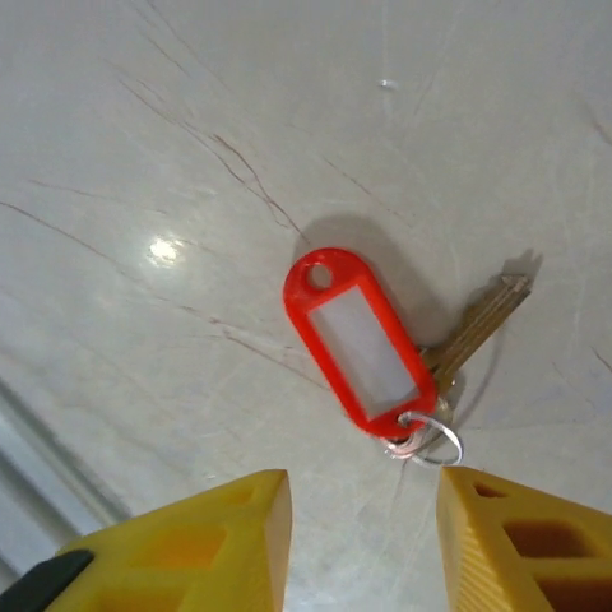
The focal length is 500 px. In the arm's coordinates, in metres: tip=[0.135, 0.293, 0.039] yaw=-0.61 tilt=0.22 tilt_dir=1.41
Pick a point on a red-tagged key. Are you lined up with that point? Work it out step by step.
Red-tagged key: at (351, 343)
Going straight down, the gripper lands at: (374, 421)
Offset right in the image ≈ -0.006 m
Offset up in the image ≈ 0.019 m
Image right, in the arm's axes = (cos(yaw), sin(yaw)) = (cos(-0.61), sin(-0.61)) = (0.820, -0.573)
Image up, in the arm's axes = (-sin(yaw), cos(yaw)) = (0.573, 0.820)
Move = offset right × image right + offset up × image up = -0.006 × (0.820, -0.573) + 0.019 × (0.573, 0.820) = (0.006, 0.019) m
New position = tip + move = (0.135, 0.293) + (0.006, 0.019) = (0.141, 0.312) m
Length of the move = √(0.006² + 0.019²) = 0.01992 m
Lined up (within 0.02 m)? 0.01992 < 0.02, so yes
